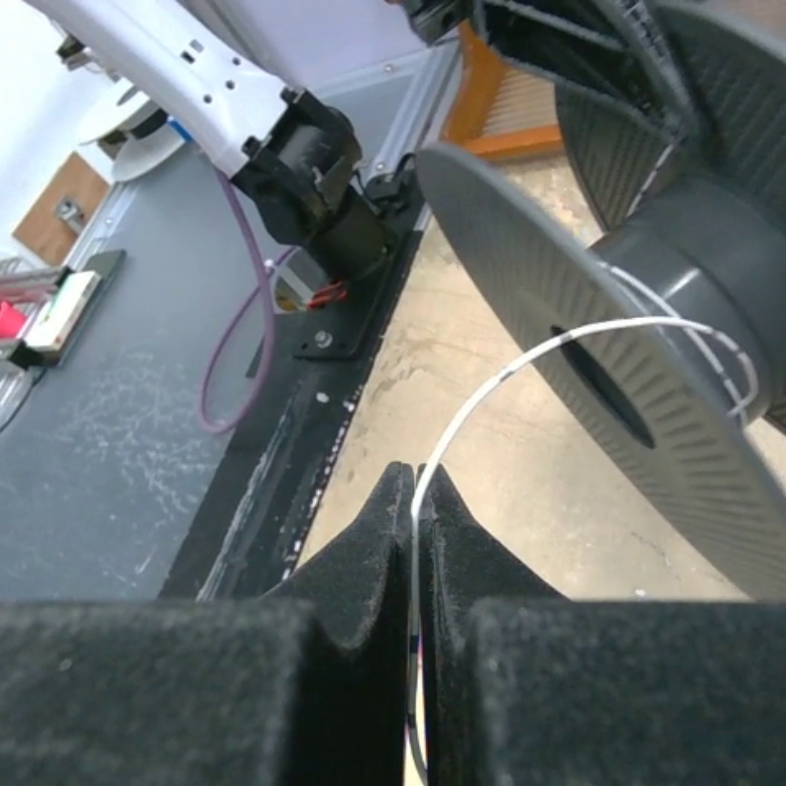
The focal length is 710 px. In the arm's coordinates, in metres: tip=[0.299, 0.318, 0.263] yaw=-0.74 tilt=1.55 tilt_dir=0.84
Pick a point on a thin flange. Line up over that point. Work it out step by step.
Thin flange: at (691, 462)
Where the gripper would land: (685, 724)
Error right in the picture ≈ 0.049 m
Error up in the picture ≈ 0.024 m
Picture right, in the arm's axes = (cos(yaw), sin(yaw)) = (cos(-0.74), sin(-0.74)) = (0.738, -0.674)
Picture up, in the arm's axes = (-sin(yaw), cos(yaw)) = (0.674, 0.738)
Move = error right · picture right + error up · picture up = 0.049 · (0.738, -0.674) + 0.024 · (0.674, 0.738) = (0.052, -0.015) m
Goal = tip + move = (0.299, 0.318) + (0.052, -0.015) = (0.351, 0.303) m
Distance to move = √(0.052² + (-0.015)²) = 0.054 m
Lined up already (within 0.02 m)? 0.054 ≥ 0.02, so no
